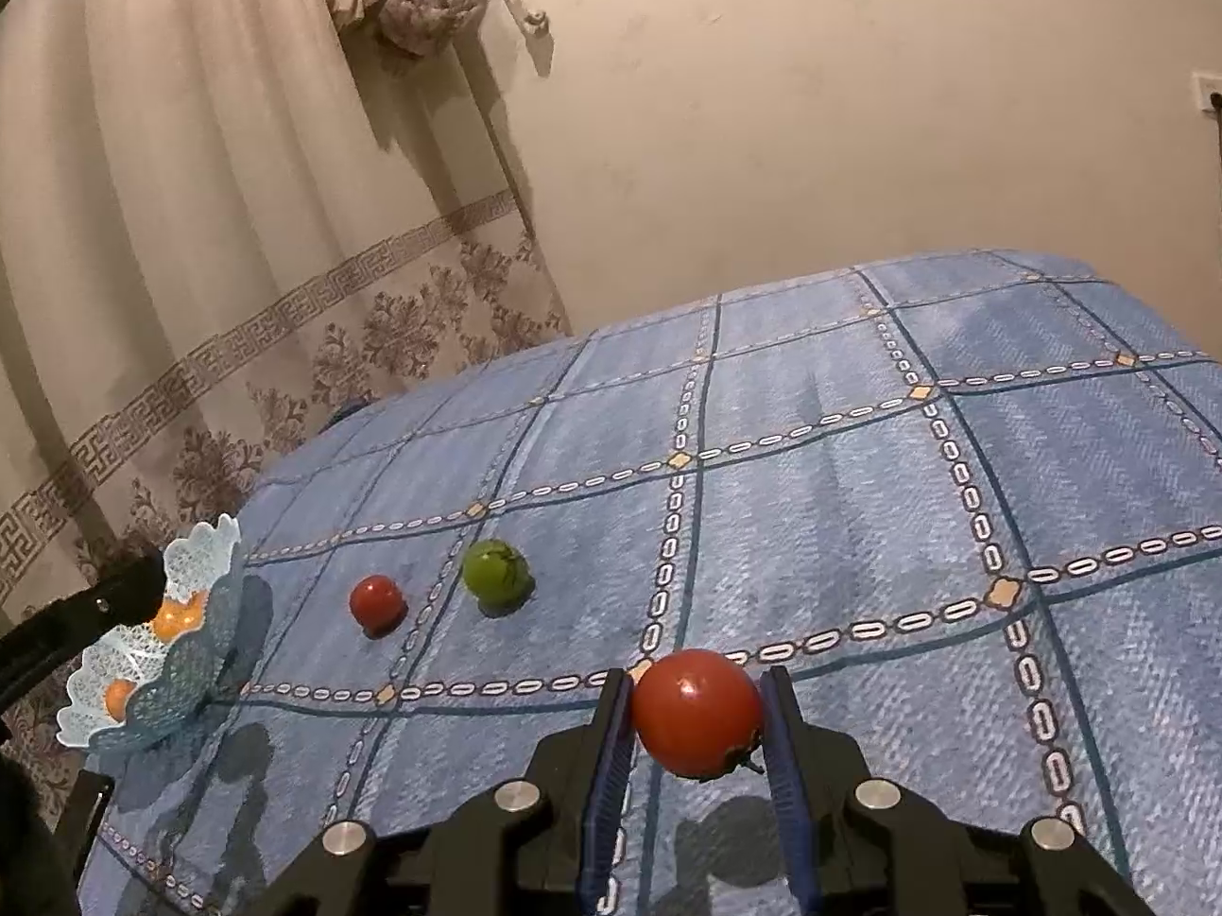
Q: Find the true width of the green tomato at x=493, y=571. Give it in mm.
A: 32 millimeters
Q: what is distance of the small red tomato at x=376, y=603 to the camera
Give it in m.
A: 0.256 meters
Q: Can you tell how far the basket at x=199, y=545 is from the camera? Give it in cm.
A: 33.2 centimeters
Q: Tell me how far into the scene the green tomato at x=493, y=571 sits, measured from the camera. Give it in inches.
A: 9.4 inches
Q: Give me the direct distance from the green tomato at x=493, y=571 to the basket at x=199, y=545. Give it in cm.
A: 31.6 centimeters
